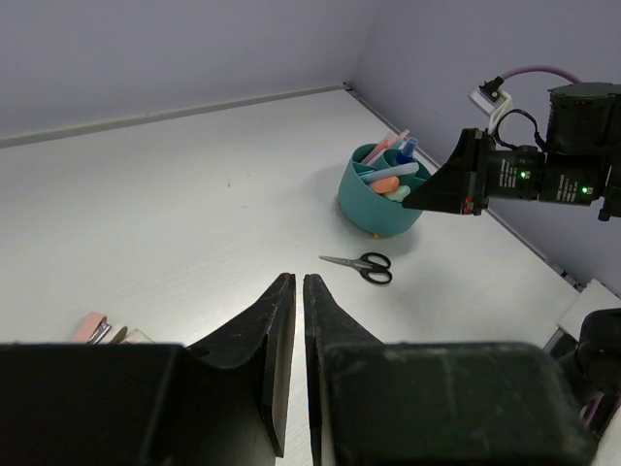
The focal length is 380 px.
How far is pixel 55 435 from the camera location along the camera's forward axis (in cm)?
3.0

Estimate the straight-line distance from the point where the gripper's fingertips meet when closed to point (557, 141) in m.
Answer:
0.363

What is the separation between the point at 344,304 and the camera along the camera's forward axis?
1.765ft

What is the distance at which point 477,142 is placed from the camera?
431 millimetres

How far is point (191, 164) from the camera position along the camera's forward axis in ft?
2.062

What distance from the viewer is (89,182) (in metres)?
0.545

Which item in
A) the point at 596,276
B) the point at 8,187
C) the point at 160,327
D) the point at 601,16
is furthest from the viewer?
the point at 596,276

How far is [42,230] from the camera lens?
47.6 cm

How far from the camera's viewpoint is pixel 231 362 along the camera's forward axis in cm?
6.3

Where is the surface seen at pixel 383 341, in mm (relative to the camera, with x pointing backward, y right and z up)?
(-519, 96, -140)

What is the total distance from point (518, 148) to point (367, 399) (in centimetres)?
47.2

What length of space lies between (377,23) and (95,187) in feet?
2.414

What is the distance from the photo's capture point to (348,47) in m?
0.912

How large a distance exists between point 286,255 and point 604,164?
15.54 inches

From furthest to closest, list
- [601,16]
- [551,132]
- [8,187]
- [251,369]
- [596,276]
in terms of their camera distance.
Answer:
[596,276] > [601,16] > [8,187] > [551,132] > [251,369]

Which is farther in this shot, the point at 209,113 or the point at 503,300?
the point at 209,113

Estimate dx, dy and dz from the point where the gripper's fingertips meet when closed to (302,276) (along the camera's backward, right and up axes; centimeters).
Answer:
(-39.9, -1.0, -3.8)

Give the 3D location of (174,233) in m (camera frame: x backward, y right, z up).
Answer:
(-0.531, -0.195, 0.007)

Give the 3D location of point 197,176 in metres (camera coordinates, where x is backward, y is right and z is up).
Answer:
(-0.616, -0.188, 0.101)

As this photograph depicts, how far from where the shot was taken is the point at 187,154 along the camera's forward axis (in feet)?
2.102

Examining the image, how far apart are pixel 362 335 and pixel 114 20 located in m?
0.653

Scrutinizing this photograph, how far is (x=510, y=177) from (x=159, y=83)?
589 millimetres

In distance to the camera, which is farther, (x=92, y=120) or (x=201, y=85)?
(x=201, y=85)

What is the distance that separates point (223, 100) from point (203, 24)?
16.1 centimetres

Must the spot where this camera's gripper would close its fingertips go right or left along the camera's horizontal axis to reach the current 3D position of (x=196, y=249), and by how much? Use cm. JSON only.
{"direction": "left", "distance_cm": 15.6}

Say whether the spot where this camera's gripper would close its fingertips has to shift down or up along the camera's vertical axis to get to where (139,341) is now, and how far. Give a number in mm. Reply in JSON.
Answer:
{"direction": "down", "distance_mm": 98}

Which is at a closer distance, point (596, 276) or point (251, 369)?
point (251, 369)
